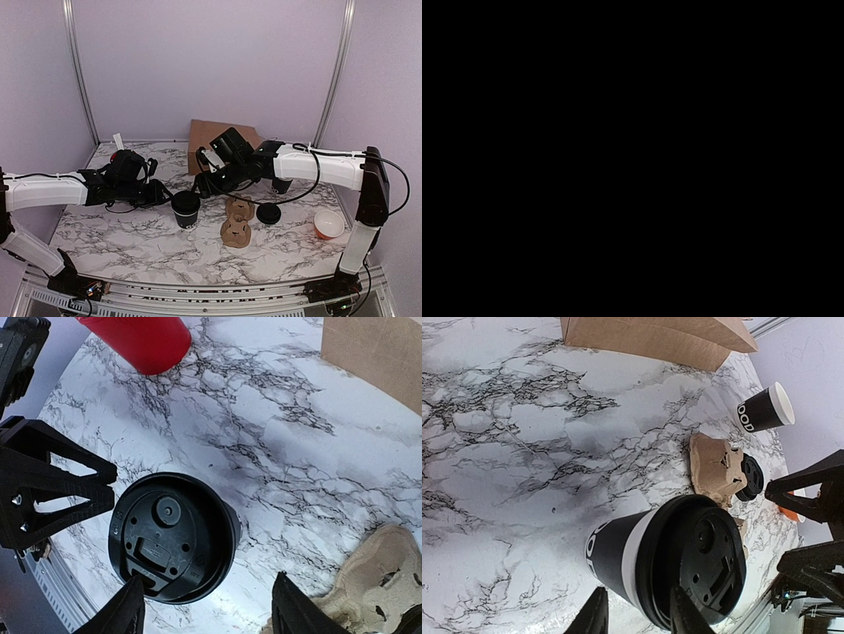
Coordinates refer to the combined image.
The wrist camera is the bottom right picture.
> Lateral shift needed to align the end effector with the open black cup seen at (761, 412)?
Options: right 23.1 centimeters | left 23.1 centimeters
right 23.1 centimeters
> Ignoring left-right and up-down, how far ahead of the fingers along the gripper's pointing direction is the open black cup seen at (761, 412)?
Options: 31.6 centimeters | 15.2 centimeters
31.6 centimeters
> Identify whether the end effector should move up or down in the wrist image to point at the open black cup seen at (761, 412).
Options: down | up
up
